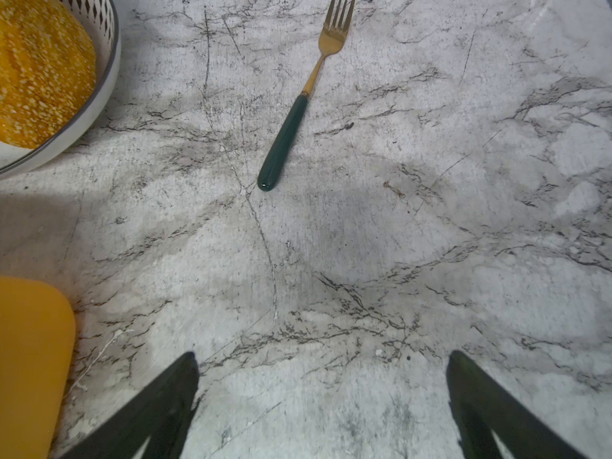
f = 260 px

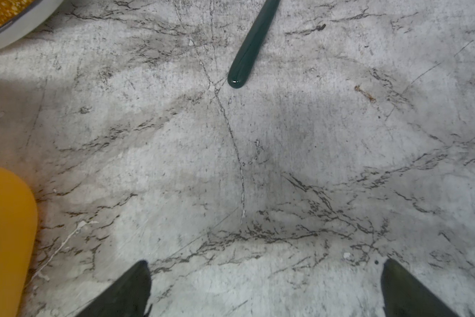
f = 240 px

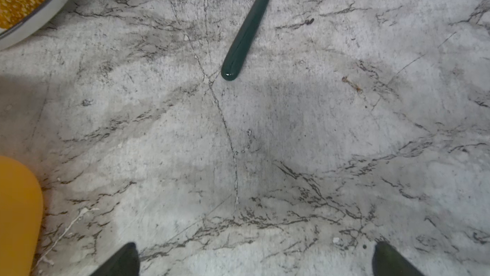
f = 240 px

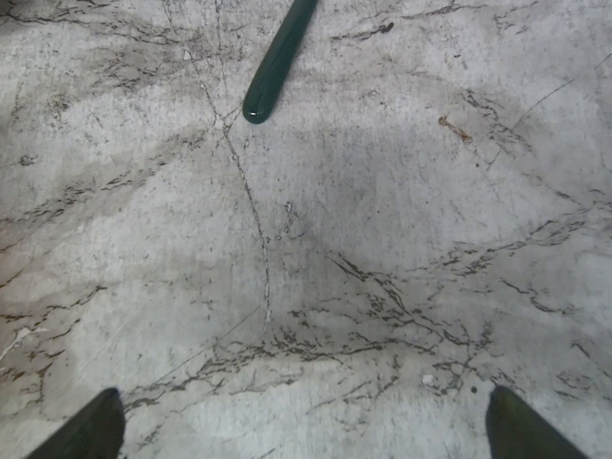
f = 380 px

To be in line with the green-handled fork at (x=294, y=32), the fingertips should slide 0.8 centimetres to the left.
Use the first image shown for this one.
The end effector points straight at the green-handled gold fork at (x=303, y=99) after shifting 2.0 centimetres to the left and 7.8 centimetres up.
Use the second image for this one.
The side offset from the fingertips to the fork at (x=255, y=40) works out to 1.1 centimetres to the left.
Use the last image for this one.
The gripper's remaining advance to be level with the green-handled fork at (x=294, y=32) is 15.0 centimetres.
